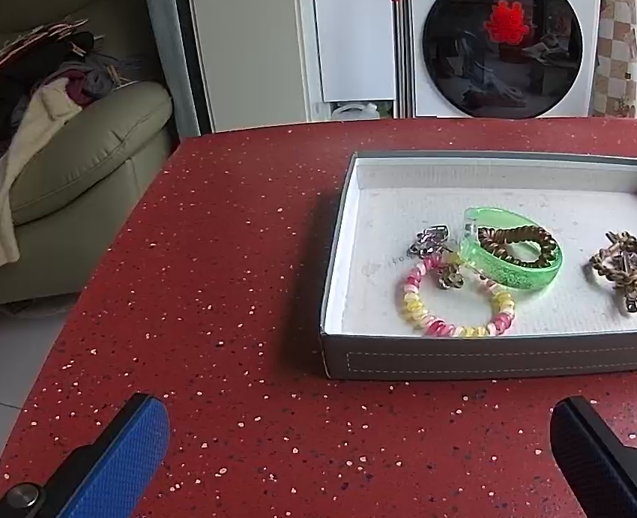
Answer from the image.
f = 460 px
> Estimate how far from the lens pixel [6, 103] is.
It's about 35.0 in away.
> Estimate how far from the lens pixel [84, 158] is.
It's about 33.2 in away.
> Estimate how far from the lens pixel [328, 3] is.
It's about 47.2 in away.
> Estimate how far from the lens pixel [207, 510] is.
It's about 7.4 in away.
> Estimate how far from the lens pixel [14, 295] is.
It's about 40.2 in away.
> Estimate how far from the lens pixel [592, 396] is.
It's about 8.1 in away.
